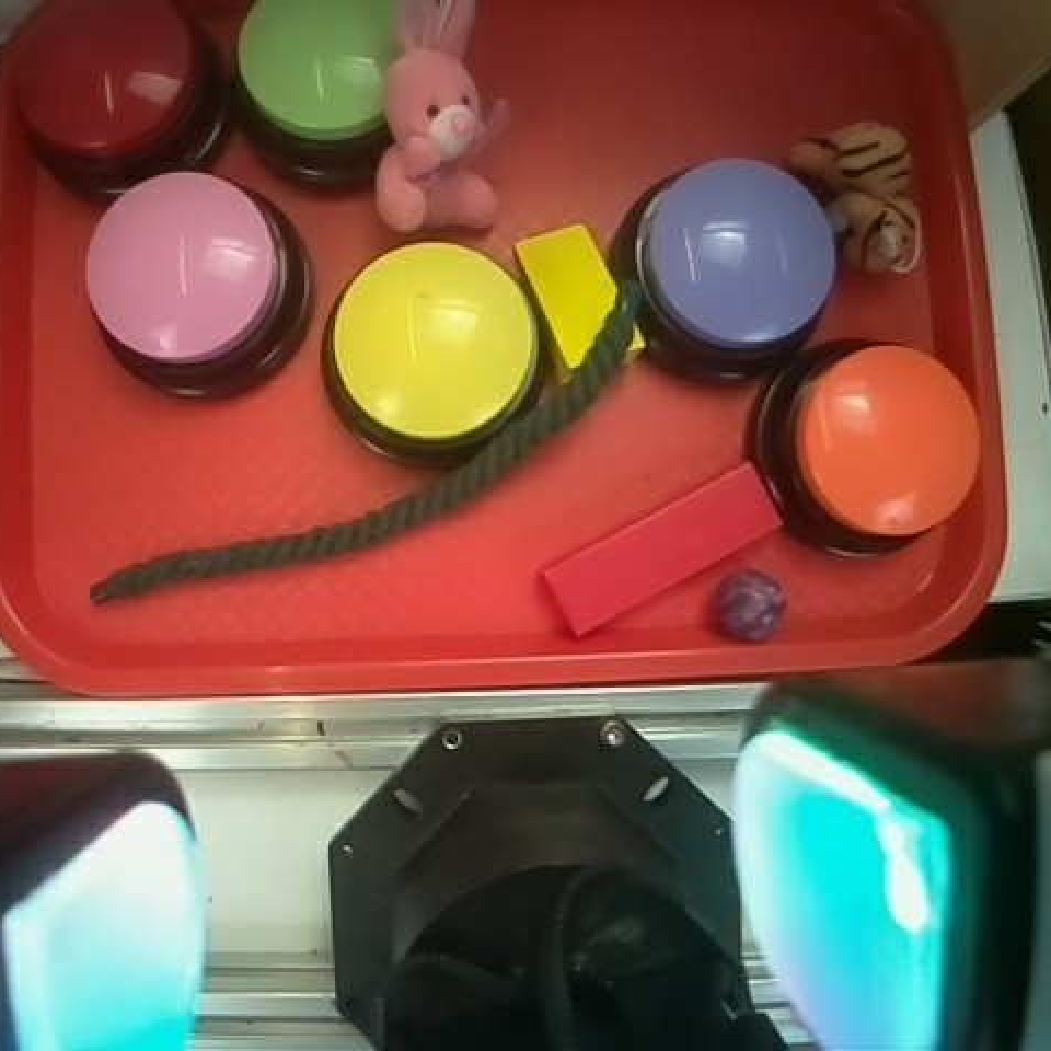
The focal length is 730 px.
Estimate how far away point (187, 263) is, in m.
0.256
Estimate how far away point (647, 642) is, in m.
0.283
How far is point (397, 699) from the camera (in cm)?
28.0
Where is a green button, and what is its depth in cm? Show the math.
Pixel: (314, 55)
Endpoints: (239, 70), (384, 70)
Size in the image = 384 − 239 = 145 px
Real size ≈ 5.4 cm
Distance = focal length × real size / size in the image = 730 × 5.4 / 145 = 27.2 cm
